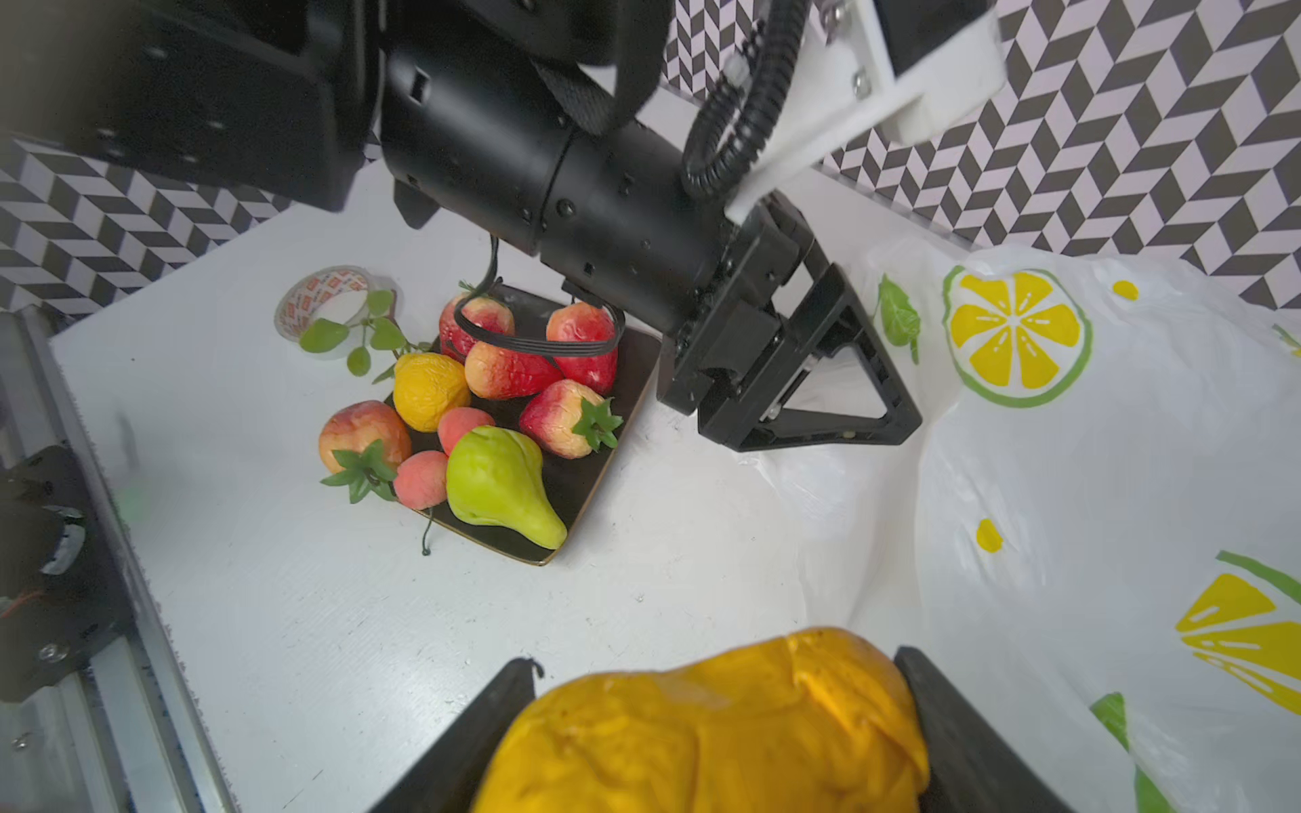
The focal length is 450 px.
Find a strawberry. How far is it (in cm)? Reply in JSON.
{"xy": [580, 323], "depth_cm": 36.9}
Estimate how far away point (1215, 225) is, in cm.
33.0
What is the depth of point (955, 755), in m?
0.07
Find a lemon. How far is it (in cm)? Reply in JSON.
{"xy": [431, 391], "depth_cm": 35.1}
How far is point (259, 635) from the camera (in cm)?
31.9
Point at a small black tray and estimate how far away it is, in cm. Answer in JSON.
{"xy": [571, 478], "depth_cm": 35.0}
